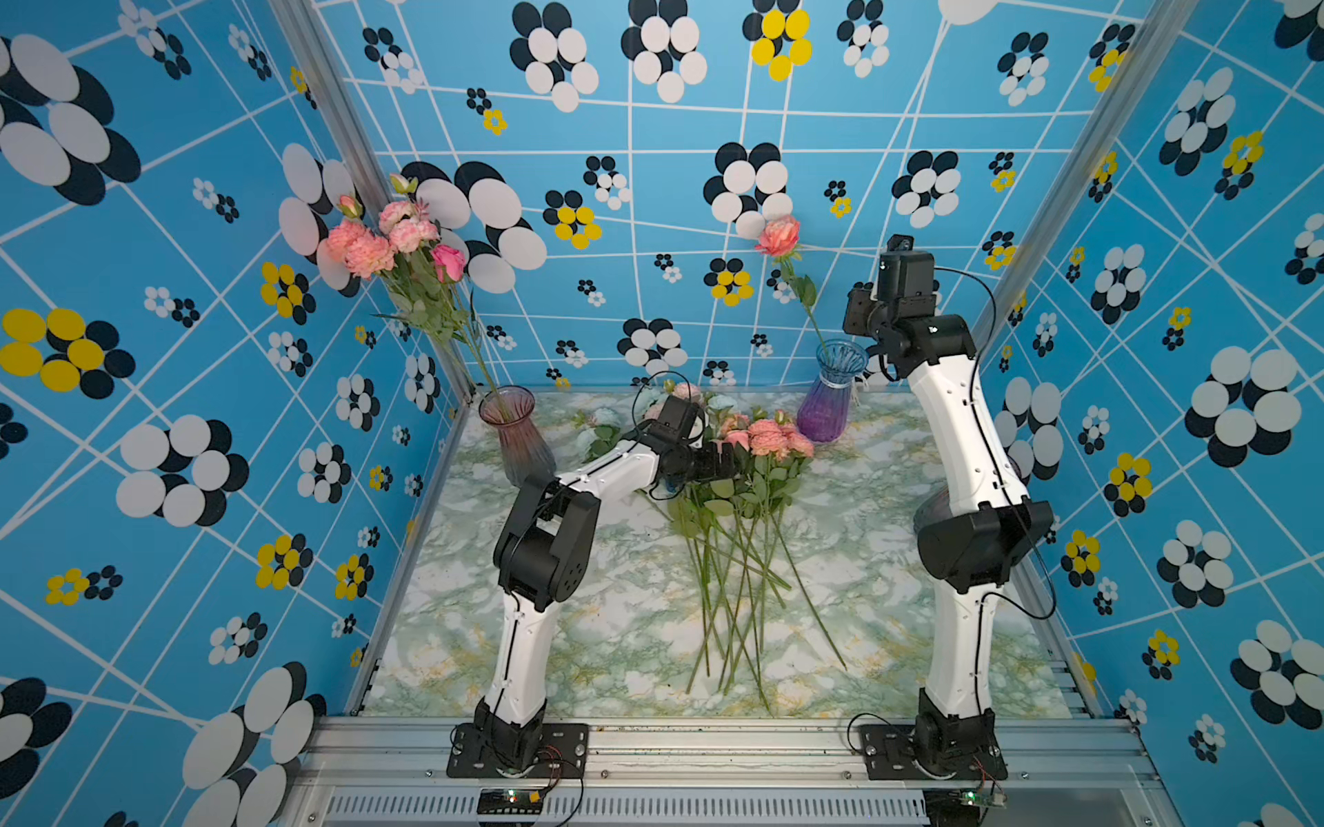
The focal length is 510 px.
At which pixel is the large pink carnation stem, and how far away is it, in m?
(359, 251), 0.745 m
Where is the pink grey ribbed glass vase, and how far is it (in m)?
(529, 464), 0.992 m
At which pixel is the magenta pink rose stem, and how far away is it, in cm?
(448, 261), 79.8 cm
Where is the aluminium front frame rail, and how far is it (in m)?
(380, 772), 0.746 m
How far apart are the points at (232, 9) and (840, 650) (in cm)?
122.6
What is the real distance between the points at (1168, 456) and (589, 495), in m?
0.81
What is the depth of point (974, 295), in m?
1.05
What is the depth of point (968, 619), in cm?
60.0
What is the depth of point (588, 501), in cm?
56.5
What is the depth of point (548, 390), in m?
1.25
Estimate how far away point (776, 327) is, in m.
1.13
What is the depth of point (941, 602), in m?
0.62
